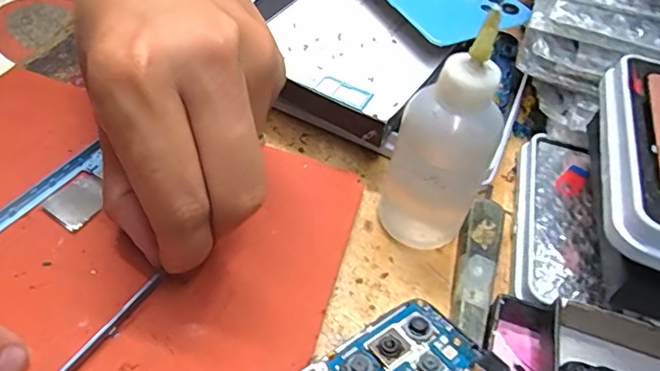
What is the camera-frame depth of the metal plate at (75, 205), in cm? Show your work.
Edge pixels: (56, 221), (101, 179)
True size across the view ≈ 2.7 cm
Size in the image = sqrt((101 - 56)^2 + (221 - 179)^2) = 62 px
Focal length ≈ 510 px
Depth = focal length * true size / size in the image = 510 * 2.7 / 62 = 22.2 cm
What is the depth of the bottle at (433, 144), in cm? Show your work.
Edge pixels: (492, 9), (418, 250)
True size across the view ≈ 9.5 cm
Size in the image = sqrt((492 - 418)^2 + (250 - 9)^2) = 252 px
Depth = focal length * true size / size in the image = 510 * 9.5 / 252 = 19.2 cm
